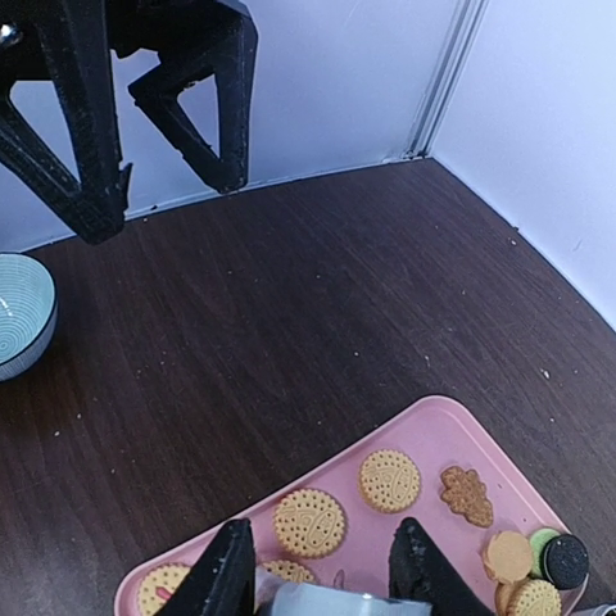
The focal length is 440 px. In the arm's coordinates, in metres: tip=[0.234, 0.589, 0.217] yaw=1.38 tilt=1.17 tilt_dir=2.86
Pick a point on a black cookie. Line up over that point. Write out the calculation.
Black cookie: pixel (566, 564)
Going straight down, the gripper lands at: (257, 597)
Offset right in the image ≈ 0.231 m
Offset up in the image ≈ 0.005 m
Image right, in the arm's axes = (cos(yaw), sin(yaw)) = (cos(1.38), sin(1.38)) = (0.190, 0.982)
Image up, in the arm's axes = (-sin(yaw), cos(yaw)) = (-0.982, 0.190)
Move = offset right × image right + offset up × image up = 0.231 × (0.190, 0.982) + 0.005 × (-0.982, 0.190) = (0.039, 0.228) m
New position = tip + move = (0.234, 0.589) + (0.039, 0.228) = (0.273, 0.817) m
Length of the move = √(0.039² + 0.228²) = 0.231 m
Lined up to begin with (within 0.02 m)? 0.231 ≥ 0.02, so no
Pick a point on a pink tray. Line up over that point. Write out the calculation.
Pink tray: pixel (434, 430)
Going straight down, the gripper lands at: (257, 597)
Offset right in the image ≈ 0.135 m
Offset up in the image ≈ 0.132 m
Image right, in the arm's axes = (cos(yaw), sin(yaw)) = (cos(1.38), sin(1.38)) = (0.190, 0.982)
Image up, in the arm's axes = (-sin(yaw), cos(yaw)) = (-0.982, 0.190)
Move = offset right × image right + offset up × image up = 0.135 × (0.190, 0.982) + 0.132 × (-0.982, 0.190) = (-0.104, 0.158) m
New position = tip + move = (0.234, 0.589) + (-0.104, 0.158) = (0.130, 0.747) m
Length of the move = √((-0.104)² + 0.158²) = 0.189 m
Lined up to begin with (within 0.02 m)? 0.189 ≥ 0.02, so no
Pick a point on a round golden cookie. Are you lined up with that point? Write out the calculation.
Round golden cookie: pixel (389, 474)
Going straight down, the gripper lands at: (257, 597)
Offset right in the image ≈ 0.090 m
Offset up in the image ≈ 0.090 m
Image right, in the arm's axes = (cos(yaw), sin(yaw)) = (cos(1.38), sin(1.38)) = (0.190, 0.982)
Image up, in the arm's axes = (-sin(yaw), cos(yaw)) = (-0.982, 0.190)
Move = offset right × image right + offset up × image up = 0.090 × (0.190, 0.982) + 0.090 × (-0.982, 0.190) = (-0.071, 0.105) m
New position = tip + move = (0.234, 0.589) + (-0.071, 0.105) = (0.163, 0.694) m
Length of the move = √((-0.071)² + 0.105²) = 0.127 m
Lined up (within 0.02 m)? 0.127 ≥ 0.02, so no
